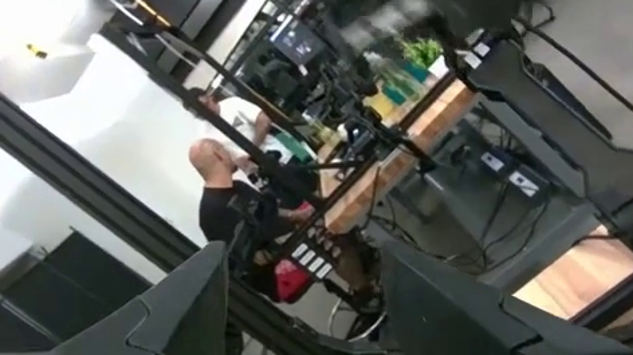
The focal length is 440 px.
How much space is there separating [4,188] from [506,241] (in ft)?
12.191

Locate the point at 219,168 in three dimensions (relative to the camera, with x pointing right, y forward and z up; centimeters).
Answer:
(-42.1, 184.8, 4.0)

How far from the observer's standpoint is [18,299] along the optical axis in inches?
95.46

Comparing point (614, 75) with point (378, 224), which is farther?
point (614, 75)

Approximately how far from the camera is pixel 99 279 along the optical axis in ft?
9.957

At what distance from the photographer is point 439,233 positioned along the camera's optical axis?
85.29 inches

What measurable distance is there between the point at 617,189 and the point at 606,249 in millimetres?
190

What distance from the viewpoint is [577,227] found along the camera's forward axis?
1.550m

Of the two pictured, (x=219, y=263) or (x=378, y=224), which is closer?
(x=219, y=263)

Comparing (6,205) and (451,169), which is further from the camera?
(6,205)

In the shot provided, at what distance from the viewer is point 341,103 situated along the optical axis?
1588mm

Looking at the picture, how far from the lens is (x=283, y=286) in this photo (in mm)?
1830

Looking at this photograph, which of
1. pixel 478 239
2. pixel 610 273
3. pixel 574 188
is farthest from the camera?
pixel 478 239

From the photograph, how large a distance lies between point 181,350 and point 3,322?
9.494 ft

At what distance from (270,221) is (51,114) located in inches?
114.46

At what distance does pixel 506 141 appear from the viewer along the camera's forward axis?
214.2cm

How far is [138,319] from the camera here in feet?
0.208

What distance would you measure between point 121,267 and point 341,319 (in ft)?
6.318

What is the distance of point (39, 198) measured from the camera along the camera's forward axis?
3.392 m

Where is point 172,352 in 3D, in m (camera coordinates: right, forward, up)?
(-0.021, 0.060, -0.025)

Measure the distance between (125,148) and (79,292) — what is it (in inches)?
54.64

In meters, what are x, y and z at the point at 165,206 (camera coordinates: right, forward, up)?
(-1.328, 3.717, -0.259)

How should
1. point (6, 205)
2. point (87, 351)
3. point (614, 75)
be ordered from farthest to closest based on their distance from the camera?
1. point (6, 205)
2. point (614, 75)
3. point (87, 351)
